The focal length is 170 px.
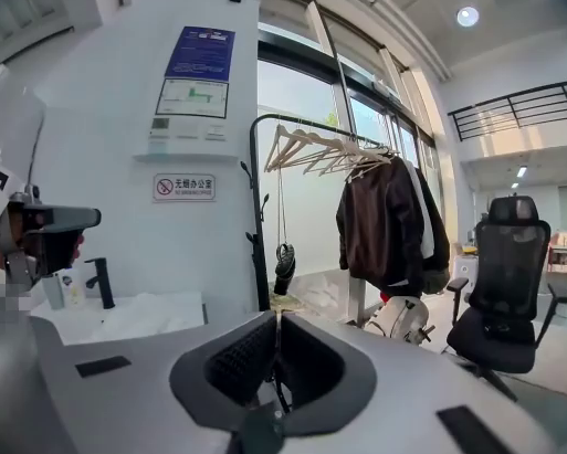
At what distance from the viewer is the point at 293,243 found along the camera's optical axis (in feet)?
3.606

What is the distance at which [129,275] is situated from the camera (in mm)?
499

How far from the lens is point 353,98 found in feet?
4.859

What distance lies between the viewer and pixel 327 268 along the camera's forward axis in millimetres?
1264

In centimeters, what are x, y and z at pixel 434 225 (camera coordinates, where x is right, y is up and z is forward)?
(80.9, 0.6, 71.3)

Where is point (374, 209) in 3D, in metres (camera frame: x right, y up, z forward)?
(0.512, 0.100, 0.874)

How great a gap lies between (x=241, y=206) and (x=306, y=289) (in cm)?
87.9

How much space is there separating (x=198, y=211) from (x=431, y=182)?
3.487 meters

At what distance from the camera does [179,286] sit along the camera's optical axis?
0.582m

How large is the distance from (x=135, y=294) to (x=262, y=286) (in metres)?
0.519

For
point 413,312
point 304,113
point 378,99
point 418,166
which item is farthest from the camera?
point 418,166

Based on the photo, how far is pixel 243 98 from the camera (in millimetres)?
654

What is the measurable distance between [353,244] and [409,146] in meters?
2.136

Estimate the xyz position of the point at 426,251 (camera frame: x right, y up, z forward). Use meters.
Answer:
(0.701, -0.120, 0.671)

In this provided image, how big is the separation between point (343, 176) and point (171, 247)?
1193mm

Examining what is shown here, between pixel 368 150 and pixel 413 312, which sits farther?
pixel 413 312

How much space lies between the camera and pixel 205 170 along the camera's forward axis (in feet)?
2.087

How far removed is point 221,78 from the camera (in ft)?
1.976

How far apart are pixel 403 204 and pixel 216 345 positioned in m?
0.849

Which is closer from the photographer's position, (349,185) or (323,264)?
(349,185)

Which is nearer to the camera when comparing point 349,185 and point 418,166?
point 349,185

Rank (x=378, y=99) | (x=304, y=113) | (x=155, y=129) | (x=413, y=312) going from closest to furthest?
(x=155, y=129) < (x=413, y=312) < (x=304, y=113) < (x=378, y=99)

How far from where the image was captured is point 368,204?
36.21 inches
